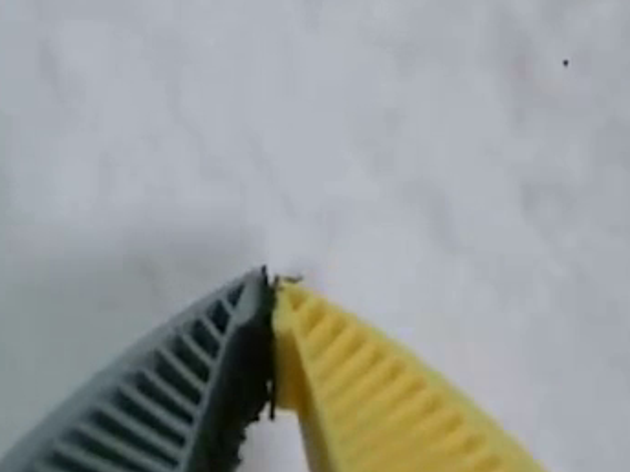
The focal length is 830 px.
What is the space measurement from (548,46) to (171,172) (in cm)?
6.6

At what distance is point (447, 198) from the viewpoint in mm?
135

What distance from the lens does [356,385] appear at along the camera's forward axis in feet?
0.346

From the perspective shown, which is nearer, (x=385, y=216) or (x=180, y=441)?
(x=180, y=441)

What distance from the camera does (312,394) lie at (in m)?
0.106

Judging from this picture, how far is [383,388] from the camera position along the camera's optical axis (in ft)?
0.342

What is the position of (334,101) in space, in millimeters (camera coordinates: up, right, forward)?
(22, 3, 136)

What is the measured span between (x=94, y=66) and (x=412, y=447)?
0.269ft

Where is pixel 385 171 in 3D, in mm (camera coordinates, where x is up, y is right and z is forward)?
(11, 12, 136)

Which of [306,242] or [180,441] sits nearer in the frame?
[180,441]

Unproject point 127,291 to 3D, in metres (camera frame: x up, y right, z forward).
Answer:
(-0.009, -0.031, 0.138)

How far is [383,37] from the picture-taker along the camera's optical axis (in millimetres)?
135

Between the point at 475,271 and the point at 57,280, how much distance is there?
0.225ft

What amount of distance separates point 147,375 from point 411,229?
2.05 inches

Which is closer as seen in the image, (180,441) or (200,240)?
(180,441)

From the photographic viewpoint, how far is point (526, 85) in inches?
5.29

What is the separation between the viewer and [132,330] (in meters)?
0.138

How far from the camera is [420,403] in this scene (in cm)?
10.2

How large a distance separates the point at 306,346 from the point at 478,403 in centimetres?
3.8

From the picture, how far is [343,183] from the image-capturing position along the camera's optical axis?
13.6cm

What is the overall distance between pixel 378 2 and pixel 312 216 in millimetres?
37
